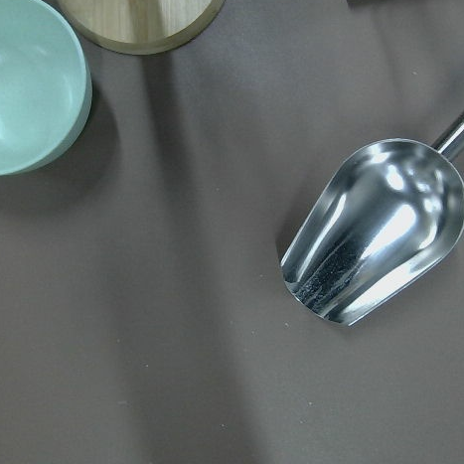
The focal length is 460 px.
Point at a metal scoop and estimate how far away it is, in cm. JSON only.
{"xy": [388, 218], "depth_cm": 33.5}
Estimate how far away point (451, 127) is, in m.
0.324
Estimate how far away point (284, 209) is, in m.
0.367
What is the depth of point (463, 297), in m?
0.358
